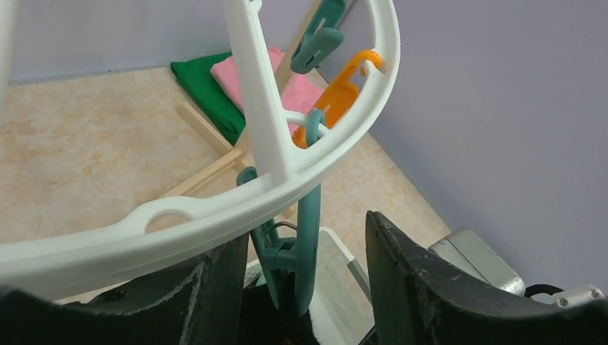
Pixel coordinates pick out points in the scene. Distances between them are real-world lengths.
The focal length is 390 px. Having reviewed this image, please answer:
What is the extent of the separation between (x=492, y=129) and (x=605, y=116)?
191mm

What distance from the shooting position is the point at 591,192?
709mm

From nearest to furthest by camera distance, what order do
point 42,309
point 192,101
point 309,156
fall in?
1. point 42,309
2. point 309,156
3. point 192,101

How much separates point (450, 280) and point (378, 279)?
3.7 cm

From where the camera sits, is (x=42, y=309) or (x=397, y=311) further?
(x=397, y=311)

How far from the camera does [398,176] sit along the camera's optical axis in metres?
0.885

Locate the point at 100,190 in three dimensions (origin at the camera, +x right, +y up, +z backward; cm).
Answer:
(-28.6, -2.5, -55.0)

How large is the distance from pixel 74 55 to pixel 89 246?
2.179 ft

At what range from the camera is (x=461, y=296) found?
2.75 inches

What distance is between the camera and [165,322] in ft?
0.203

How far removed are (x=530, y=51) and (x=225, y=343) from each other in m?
0.796

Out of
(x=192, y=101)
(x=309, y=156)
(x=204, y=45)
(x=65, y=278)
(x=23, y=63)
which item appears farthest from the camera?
(x=204, y=45)

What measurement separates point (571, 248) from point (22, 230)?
35.96 inches

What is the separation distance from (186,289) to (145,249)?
0.020 m

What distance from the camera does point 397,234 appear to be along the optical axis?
114mm

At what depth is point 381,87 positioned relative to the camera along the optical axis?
154mm

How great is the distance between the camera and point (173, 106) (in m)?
0.701

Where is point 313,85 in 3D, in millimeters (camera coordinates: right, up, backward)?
(20, 192, -865)

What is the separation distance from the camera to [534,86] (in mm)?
725

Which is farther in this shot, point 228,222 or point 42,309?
point 228,222

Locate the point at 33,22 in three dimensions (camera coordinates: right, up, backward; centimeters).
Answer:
(-38.5, 21.3, -55.1)

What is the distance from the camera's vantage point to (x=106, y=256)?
8.8 centimetres
